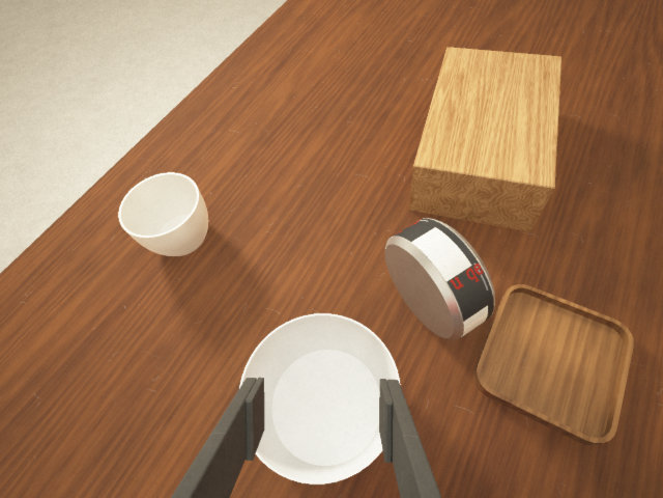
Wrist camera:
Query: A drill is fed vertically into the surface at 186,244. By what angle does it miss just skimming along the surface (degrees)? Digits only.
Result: 13
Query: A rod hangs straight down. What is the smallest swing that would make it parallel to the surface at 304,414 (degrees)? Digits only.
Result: 90
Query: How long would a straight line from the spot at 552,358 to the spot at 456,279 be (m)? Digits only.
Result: 0.112
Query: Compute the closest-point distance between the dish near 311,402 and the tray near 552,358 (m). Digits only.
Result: 0.061
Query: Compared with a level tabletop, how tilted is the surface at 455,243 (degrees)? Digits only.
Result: 2
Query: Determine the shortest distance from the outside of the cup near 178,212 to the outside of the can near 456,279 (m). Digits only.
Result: 0.162
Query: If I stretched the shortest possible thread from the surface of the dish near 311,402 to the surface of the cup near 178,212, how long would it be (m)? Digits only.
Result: 0.124
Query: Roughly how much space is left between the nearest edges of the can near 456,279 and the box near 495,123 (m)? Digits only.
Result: 0.050
